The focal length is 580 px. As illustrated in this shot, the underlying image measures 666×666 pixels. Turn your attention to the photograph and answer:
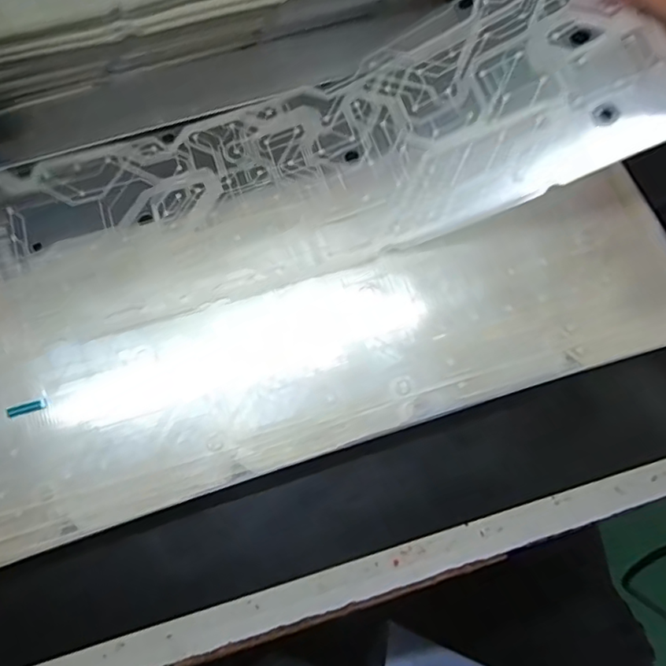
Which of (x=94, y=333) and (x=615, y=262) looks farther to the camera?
(x=615, y=262)

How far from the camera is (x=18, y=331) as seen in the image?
29.7 cm

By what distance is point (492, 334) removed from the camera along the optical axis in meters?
0.321

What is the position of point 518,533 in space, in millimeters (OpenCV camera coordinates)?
(95, 105, 320)

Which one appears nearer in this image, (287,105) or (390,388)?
(390,388)

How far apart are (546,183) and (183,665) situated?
1.008 feet

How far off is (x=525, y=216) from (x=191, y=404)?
21.0cm

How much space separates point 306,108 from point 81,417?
0.724 feet

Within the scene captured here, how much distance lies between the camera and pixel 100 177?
33.2cm

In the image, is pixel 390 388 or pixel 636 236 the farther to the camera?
pixel 636 236

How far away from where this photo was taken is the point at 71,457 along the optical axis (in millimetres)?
283

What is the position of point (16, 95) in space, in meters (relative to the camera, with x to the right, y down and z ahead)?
(-0.203, -0.152, 0.345)

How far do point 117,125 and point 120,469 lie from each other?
30.9cm

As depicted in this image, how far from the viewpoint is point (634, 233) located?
1.126ft

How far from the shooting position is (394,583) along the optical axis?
30.7cm

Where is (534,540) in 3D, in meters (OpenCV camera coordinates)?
(0.103, 0.108, 0.319)

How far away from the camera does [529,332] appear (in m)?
0.323

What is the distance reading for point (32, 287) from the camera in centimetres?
30.5

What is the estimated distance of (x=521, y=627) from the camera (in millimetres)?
582

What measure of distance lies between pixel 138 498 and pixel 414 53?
11.32 inches

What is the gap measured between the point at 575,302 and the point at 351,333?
0.122 metres
